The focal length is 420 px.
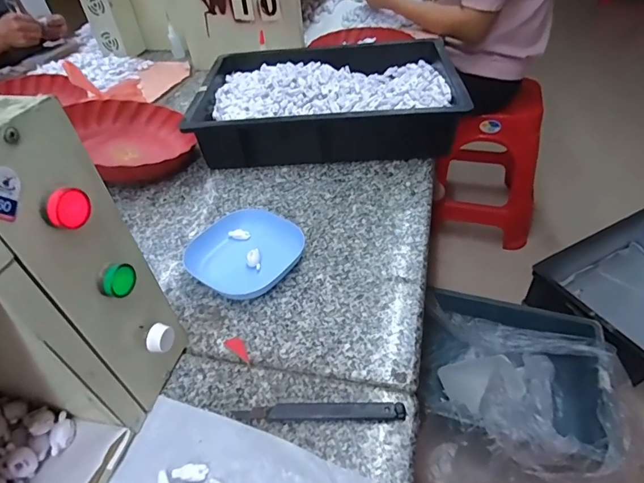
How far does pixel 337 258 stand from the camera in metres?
0.546

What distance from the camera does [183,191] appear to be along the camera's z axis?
0.691 m

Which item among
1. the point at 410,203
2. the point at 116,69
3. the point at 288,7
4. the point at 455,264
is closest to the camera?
the point at 410,203

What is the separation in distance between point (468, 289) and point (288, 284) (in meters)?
1.385

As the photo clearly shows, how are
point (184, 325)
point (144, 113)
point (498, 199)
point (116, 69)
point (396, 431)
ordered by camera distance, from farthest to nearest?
point (498, 199) > point (116, 69) > point (144, 113) > point (184, 325) > point (396, 431)

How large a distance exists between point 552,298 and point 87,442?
1.225m

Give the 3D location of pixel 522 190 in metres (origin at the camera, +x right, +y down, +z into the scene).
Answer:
(0.691, -0.175, 1.444)

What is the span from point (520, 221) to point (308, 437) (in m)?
1.356

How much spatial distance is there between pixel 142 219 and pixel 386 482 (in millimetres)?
502

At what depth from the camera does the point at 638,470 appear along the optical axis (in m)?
1.027

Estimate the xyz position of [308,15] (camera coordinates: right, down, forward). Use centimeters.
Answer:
(-4.0, -68.1, 126.2)

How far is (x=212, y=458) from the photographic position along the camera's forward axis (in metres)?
0.366

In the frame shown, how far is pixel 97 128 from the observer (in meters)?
0.793

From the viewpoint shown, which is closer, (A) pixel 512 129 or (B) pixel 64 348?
(B) pixel 64 348

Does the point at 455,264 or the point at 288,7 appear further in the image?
the point at 455,264

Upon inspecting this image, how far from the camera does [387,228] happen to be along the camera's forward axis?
1.907 feet

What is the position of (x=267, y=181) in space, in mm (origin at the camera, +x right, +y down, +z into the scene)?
(-90, -100, 691)

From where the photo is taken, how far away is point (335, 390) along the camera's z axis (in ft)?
1.335

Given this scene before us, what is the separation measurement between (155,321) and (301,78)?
1.754 ft

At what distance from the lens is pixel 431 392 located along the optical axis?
1.142 m

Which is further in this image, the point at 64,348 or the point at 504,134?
the point at 504,134

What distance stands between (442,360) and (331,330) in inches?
34.18

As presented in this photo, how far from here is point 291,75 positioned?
765 millimetres
